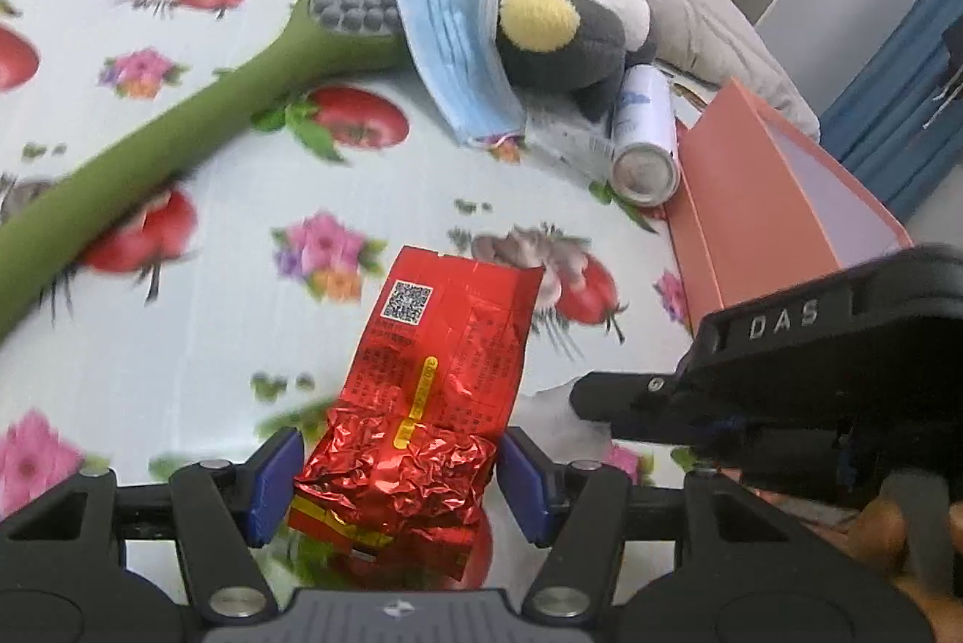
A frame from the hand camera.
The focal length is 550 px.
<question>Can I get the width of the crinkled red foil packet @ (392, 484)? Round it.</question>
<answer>That'd be about 5 centimetres.</answer>
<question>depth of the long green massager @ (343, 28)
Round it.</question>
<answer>Its depth is about 34 centimetres.</answer>
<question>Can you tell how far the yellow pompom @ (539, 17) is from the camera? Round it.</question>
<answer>Estimated at 33 centimetres.</answer>
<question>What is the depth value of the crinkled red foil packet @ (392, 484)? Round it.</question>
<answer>Maybe 14 centimetres.</answer>
